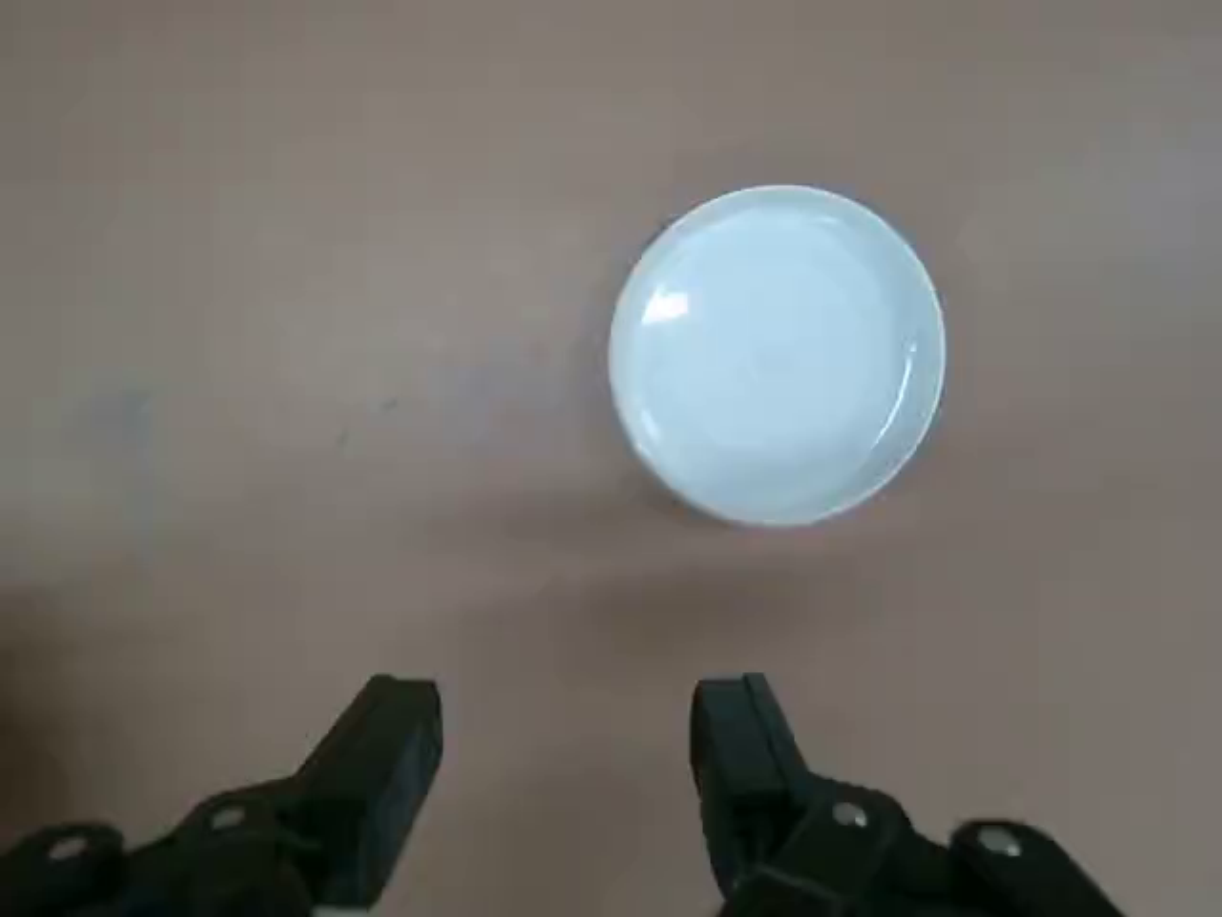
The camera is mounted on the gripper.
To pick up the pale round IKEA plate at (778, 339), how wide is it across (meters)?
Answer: around 0.186 meters
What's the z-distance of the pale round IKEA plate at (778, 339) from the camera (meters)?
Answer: around 0.417 meters
